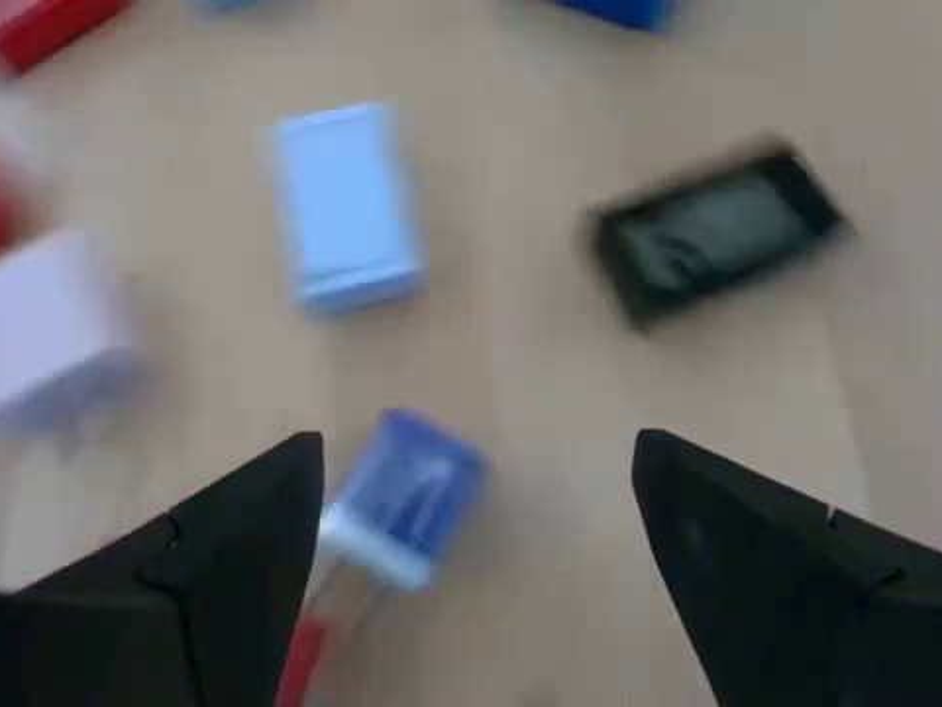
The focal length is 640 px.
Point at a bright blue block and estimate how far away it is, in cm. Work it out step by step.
Position in the image: (354, 252)
Opposite edges: (284, 221), (408, 197)
Size in the image = √((408 - 284)² + (221 - 197)²) = 126 px
Real size ≈ 3.7 cm
Distance = focal length × real size / size in the image = 640 × 3.7 / 126 = 18.8 cm
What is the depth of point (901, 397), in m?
0.170
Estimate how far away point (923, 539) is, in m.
0.158
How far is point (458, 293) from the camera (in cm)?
19.2
